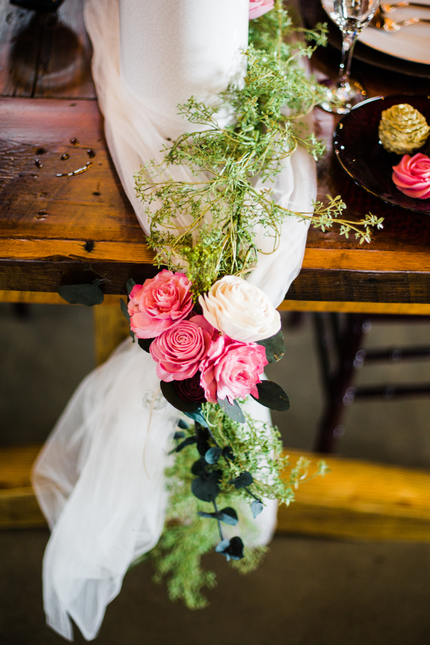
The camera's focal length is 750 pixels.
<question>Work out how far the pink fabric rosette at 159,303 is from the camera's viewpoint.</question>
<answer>Approximately 70 centimetres</answer>
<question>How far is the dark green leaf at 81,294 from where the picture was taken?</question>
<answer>Approximately 80 centimetres</answer>
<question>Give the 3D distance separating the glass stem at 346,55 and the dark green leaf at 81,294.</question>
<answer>Approximately 47 centimetres</answer>
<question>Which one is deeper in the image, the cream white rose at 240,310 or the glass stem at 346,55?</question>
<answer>The glass stem</answer>
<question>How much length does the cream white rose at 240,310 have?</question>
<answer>Approximately 7 centimetres</answer>
